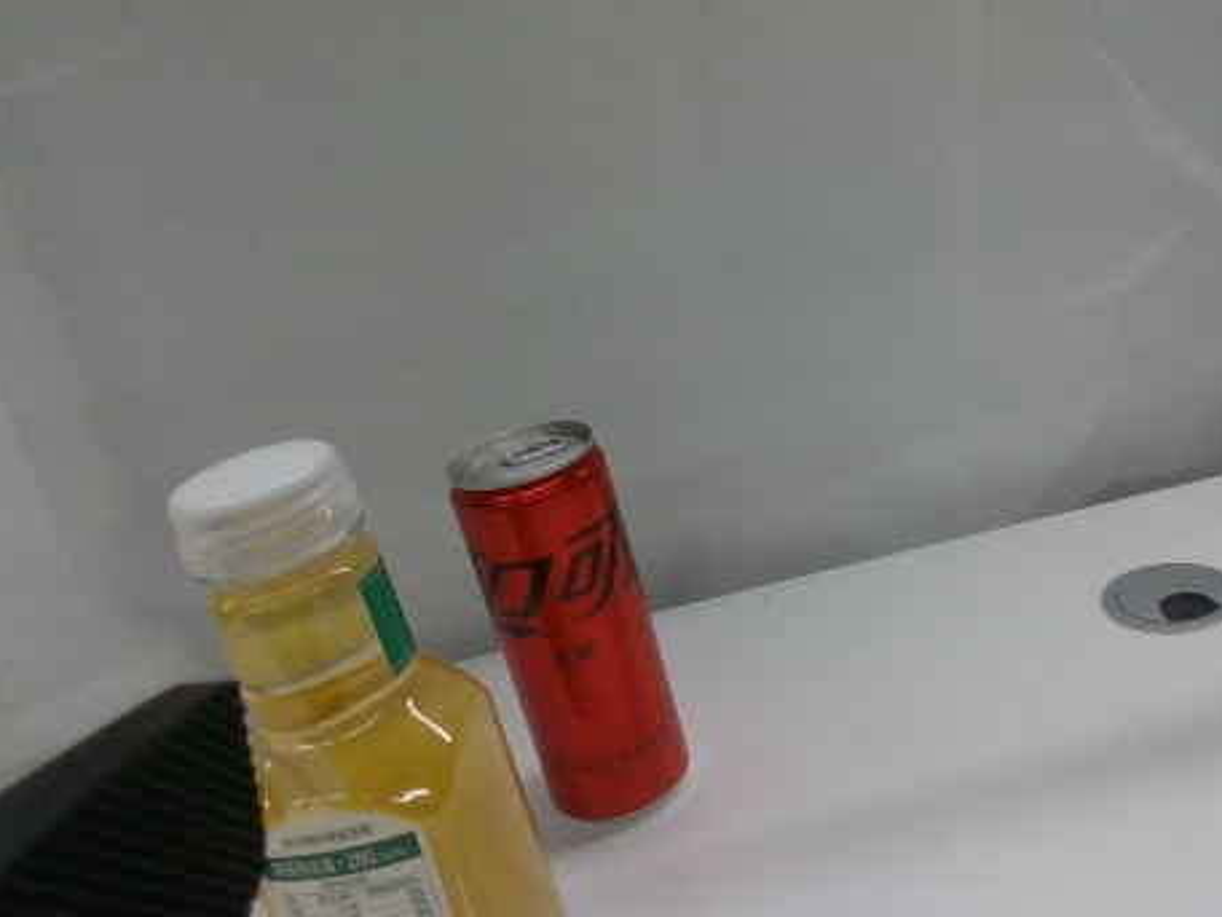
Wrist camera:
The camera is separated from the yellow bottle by 28.8 cm.
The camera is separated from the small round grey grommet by 53.0 cm.
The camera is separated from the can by 42.8 cm.
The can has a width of 5.4 cm.
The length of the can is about 15.0 cm.
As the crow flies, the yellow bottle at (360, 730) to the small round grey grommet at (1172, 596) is 37.4 cm.
